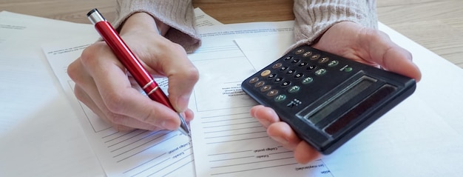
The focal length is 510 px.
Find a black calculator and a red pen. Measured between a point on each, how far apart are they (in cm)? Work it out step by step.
Black calculator: at (327, 94), depth ≈ 43.1 cm
Red pen: at (132, 64), depth ≈ 44.2 cm
Difference across the image ≈ 17.0 cm
Depth difference = 44.2 − 43.1 = 1.1 cm
Straight-line distance = √(difference across the image² + depth difference²) = √(17.0² + 1.1²) = 17.0 cm
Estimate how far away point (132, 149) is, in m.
0.445
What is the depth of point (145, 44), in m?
0.480
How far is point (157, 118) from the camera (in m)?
0.417
